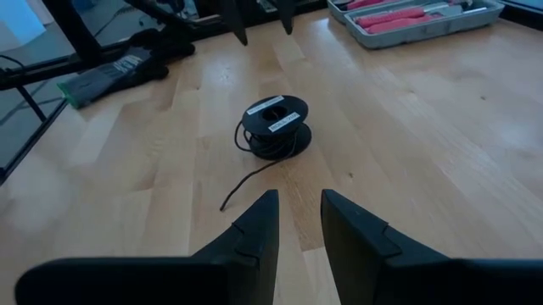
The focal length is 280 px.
Please say distance from gripper finger tip until the spool @ 274,125.
Answer: roughly 16.1 centimetres
